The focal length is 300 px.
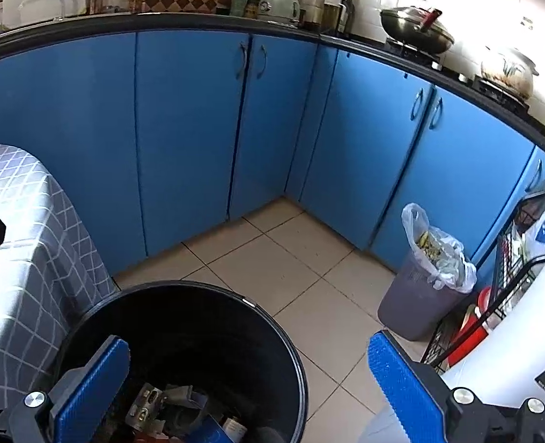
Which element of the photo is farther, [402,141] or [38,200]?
[402,141]

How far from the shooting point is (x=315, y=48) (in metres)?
0.991

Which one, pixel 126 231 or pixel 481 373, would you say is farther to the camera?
pixel 126 231

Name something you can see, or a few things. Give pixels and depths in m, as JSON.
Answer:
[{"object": "plastic bag", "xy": [450, 270], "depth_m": 0.772}, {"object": "tiled floor", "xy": [298, 260], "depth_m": 1.145}, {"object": "bin", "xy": [199, 285], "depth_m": 0.285}, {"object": "silver blister pack", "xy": [145, 405], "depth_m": 0.347}]

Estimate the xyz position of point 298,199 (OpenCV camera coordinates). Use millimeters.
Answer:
(120, -101, 1372)

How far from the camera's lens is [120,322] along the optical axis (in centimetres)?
27.0

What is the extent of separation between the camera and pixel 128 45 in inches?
20.72

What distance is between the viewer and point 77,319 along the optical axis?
0.260 metres

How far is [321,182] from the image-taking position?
49.17 inches

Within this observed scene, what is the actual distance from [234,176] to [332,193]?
42.1 centimetres

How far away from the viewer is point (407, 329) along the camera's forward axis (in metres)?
0.904

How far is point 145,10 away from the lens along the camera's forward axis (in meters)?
0.803

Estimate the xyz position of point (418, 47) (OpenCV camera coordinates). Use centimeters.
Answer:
(59.7, -71.2, 95.7)

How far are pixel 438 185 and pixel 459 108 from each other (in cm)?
27.7

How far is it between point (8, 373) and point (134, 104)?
0.653m

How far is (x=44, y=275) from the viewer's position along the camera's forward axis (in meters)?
0.198

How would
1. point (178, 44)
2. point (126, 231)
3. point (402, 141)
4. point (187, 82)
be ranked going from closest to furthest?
1. point (178, 44)
2. point (187, 82)
3. point (126, 231)
4. point (402, 141)

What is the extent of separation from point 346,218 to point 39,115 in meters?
1.117
